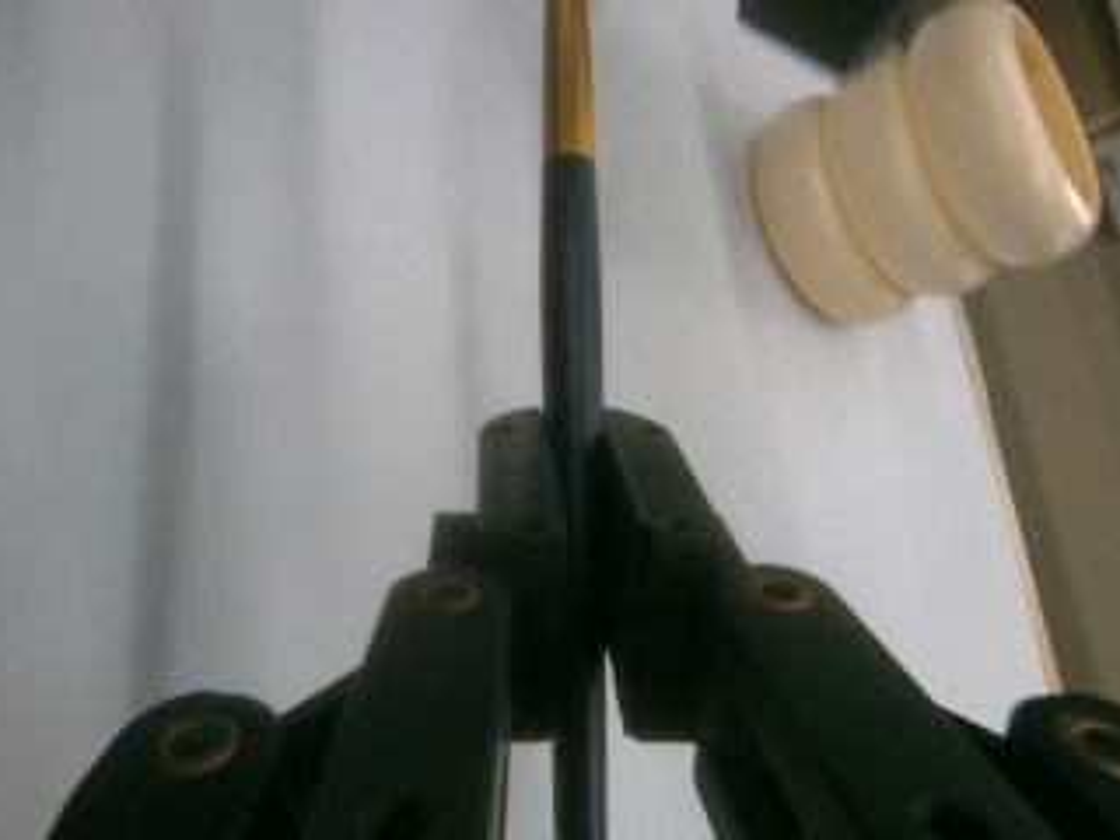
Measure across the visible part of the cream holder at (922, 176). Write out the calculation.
Actual size ≈ 13.0 cm
Opposite edges: (775, 247), (1070, 100)
Size in pixels = √((1070 − 775)² + (247 − 100)²) = 330 px
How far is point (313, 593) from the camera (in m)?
0.152
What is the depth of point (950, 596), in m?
0.370
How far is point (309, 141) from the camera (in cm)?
17.4
